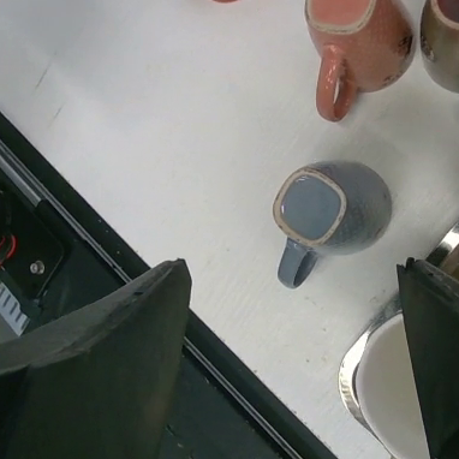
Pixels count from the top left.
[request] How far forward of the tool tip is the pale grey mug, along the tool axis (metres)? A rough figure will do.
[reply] 0.09 m ahead.
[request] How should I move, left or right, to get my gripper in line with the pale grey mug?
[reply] Right, that's it.
